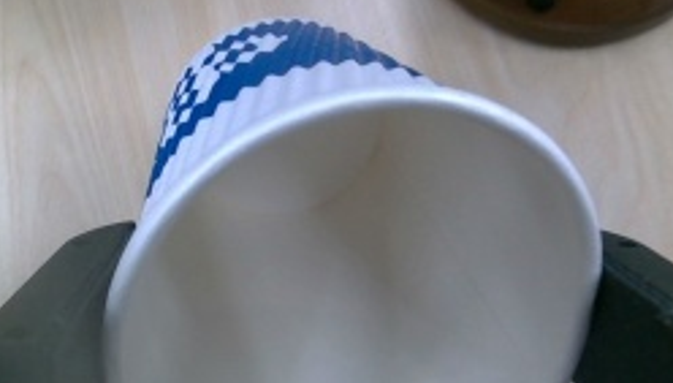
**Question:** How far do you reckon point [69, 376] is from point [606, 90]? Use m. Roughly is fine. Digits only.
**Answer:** 0.19

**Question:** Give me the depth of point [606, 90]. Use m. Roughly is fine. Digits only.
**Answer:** 0.20

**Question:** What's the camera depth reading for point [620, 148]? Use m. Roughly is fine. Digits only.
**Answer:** 0.20

